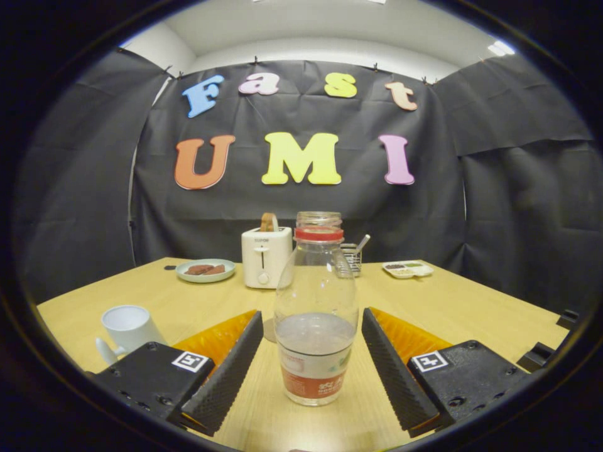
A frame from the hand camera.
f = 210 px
Depth to the point at (213, 229), please. (in m) Answer in JSON. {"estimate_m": 0.812}
Find a small white tray and give the pixel. Answer in JSON. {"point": [407, 269]}
Where in the image can you see a white toaster? Answer in JSON. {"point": [265, 256]}
camera to the green plate distance pls
(in m) Answer in JSON. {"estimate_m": 0.489}
Point to the wooden table. Answer in JSON. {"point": [458, 301]}
